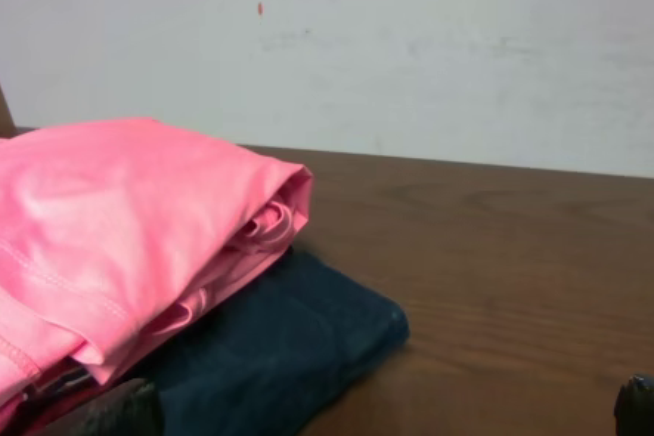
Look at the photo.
The gripper tips — how far from the pink garment at 98,226? Reply in plain English. -> Around 19.0 cm to the pink garment at 98,226.
my fingertips and the navy garment at 248,373, less than 40 cm apart? Answer yes or no. -> yes
